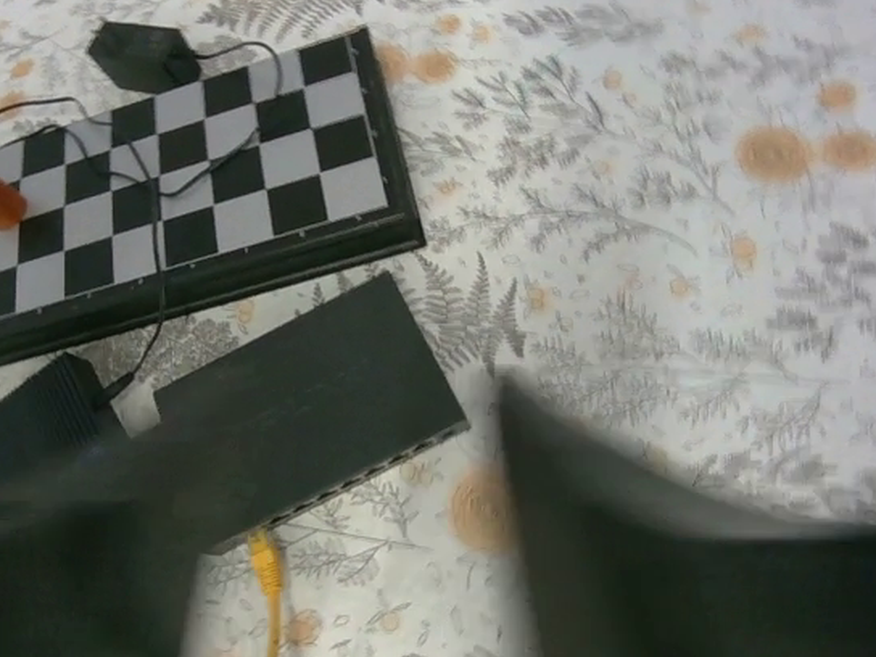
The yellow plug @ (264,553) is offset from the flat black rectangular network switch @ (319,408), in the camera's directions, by 3 cm left, 7 cm down and 2 cm back.
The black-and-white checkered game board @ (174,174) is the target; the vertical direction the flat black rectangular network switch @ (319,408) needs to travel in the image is up.
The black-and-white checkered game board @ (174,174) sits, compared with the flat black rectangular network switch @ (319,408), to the left in the photo.
